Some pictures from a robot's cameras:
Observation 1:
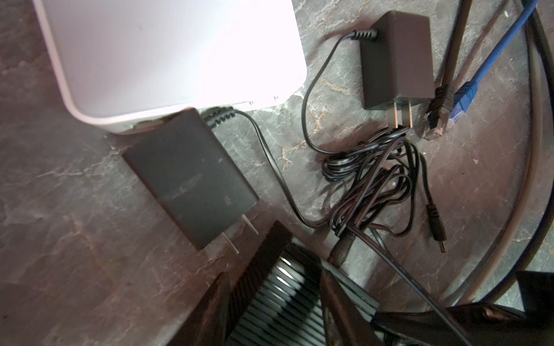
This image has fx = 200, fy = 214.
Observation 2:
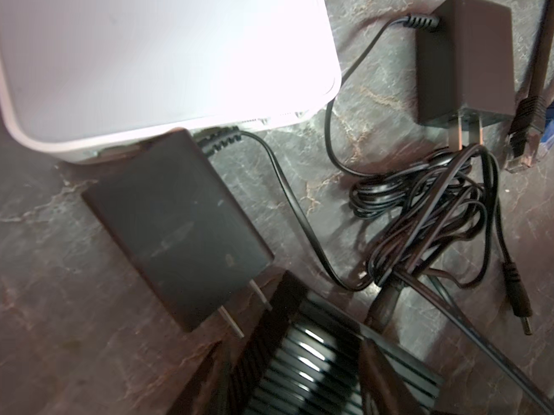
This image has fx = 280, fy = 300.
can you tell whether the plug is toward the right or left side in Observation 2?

right

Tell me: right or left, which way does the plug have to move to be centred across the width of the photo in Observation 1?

left

